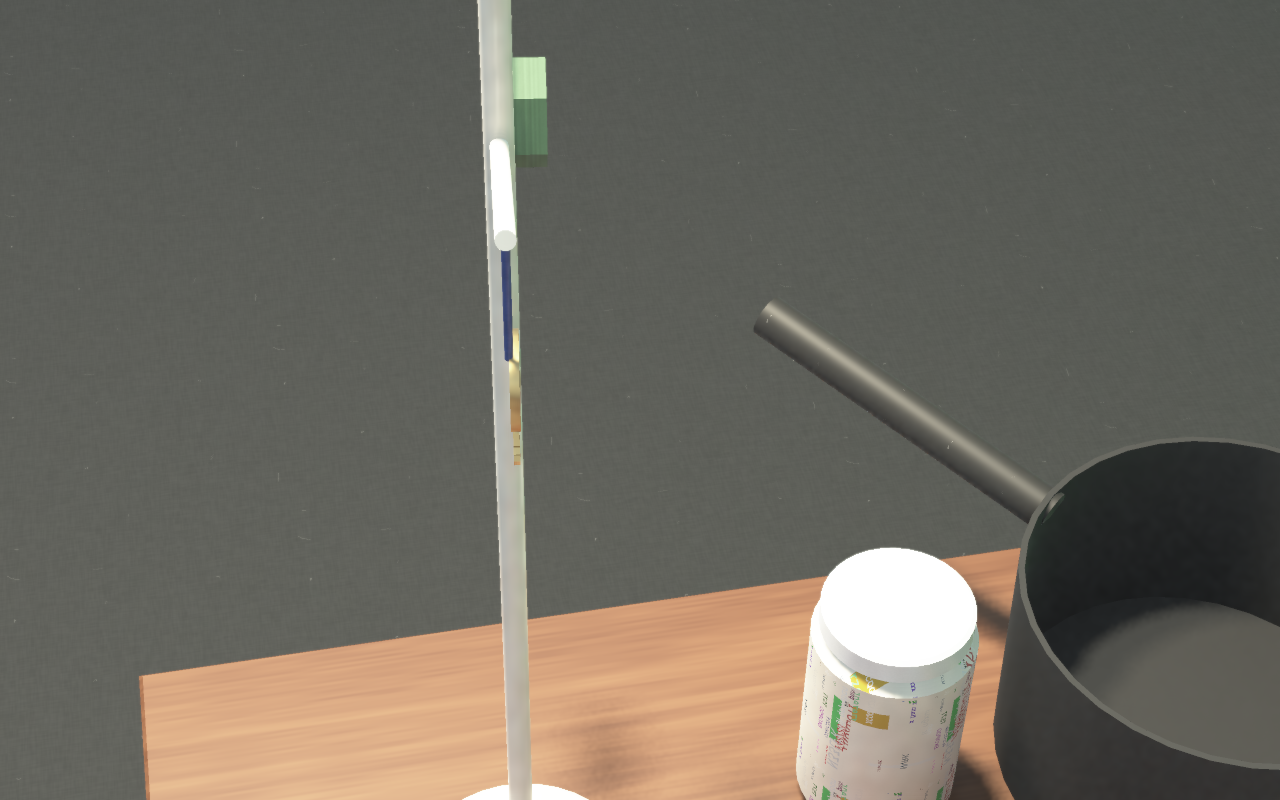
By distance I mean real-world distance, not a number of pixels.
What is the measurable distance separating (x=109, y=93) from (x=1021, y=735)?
6.171 ft

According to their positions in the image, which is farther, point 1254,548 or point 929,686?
point 1254,548

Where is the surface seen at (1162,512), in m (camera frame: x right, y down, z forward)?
(0.261, 0.056, 1.124)

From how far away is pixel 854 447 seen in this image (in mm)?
2259

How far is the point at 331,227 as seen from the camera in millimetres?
2494

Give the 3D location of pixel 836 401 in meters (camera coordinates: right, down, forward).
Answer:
(0.201, 0.002, 2.307)

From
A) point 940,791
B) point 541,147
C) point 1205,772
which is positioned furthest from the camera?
point 940,791

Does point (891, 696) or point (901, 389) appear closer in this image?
point (891, 696)

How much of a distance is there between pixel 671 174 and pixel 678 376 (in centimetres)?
33.7

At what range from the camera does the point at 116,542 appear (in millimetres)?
2150

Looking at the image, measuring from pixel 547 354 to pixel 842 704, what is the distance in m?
1.377

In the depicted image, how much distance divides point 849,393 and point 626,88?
1638 mm

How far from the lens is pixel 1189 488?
43.82 inches

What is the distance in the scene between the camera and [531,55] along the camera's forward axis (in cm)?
273.6

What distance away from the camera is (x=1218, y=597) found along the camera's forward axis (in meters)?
1.161

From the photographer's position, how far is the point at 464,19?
278.9 cm

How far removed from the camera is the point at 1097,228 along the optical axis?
251.6 centimetres
